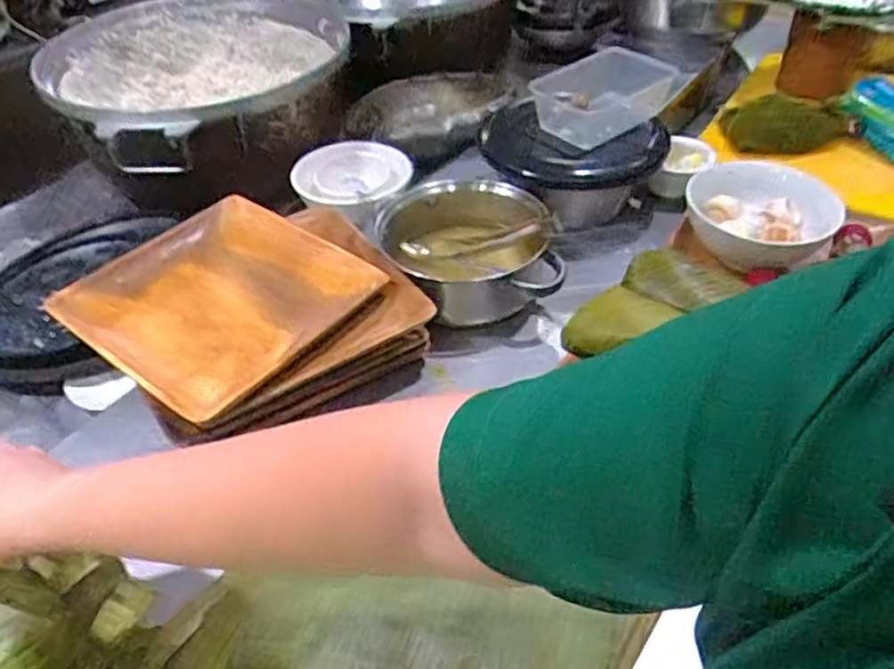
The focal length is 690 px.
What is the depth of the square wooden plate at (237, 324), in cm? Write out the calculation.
Edges: (44, 307), (386, 276)
Actual span ≈ 36.9 cm
Span in the image = sqrt((386 - 44)^2 + (307 - 276)^2) = 343 px
Depth = focal length * actual span / span in the image = 690 * 36.9 / 343 = 74.2 cm
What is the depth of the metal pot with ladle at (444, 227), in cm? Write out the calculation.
Edges: (386, 253), (557, 253)
Actual span ≈ 20.1 cm
Span in the image = 557 - 386 = 171 px
Depth = focal length * actual span / span in the image = 690 * 20.1 / 171 = 81.1 cm
